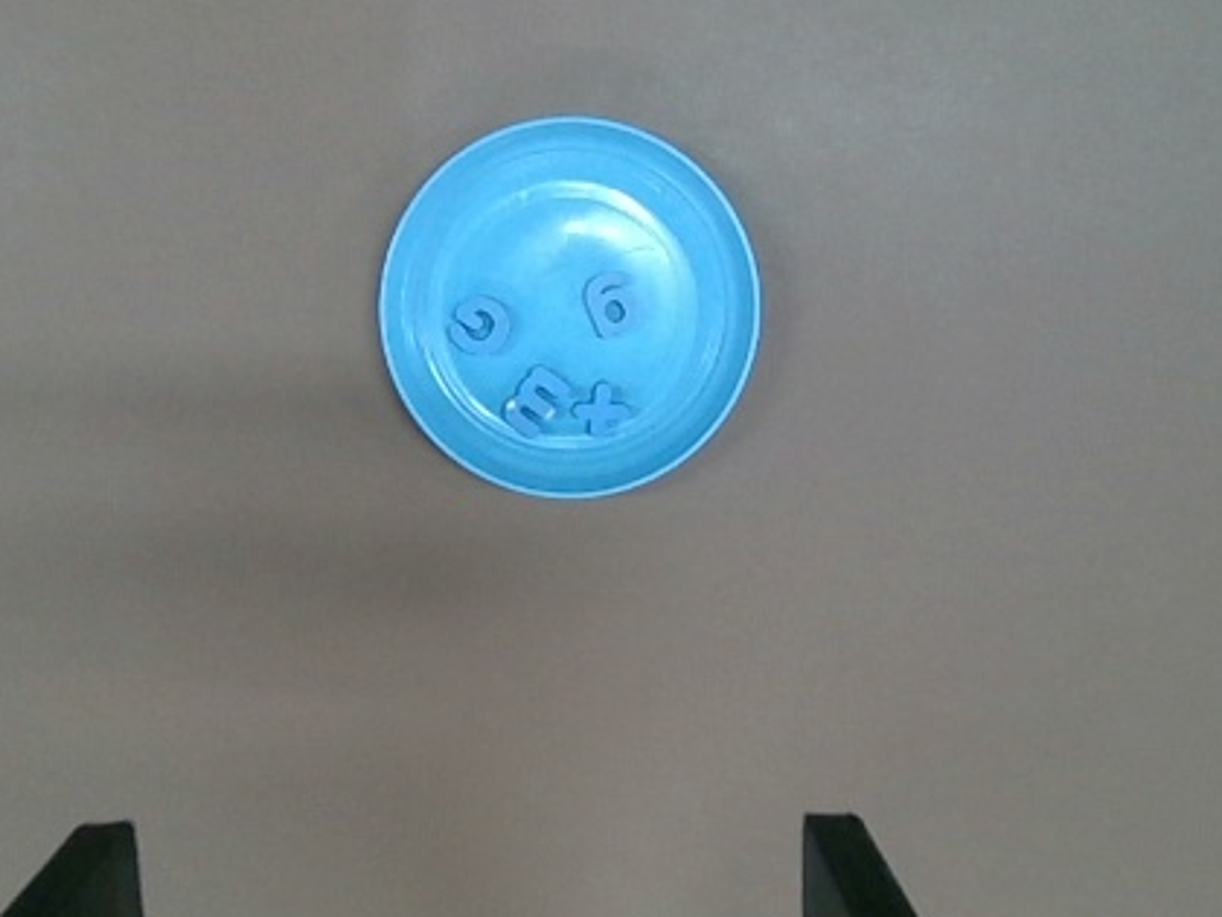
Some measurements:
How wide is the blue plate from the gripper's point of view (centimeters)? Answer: 19.7
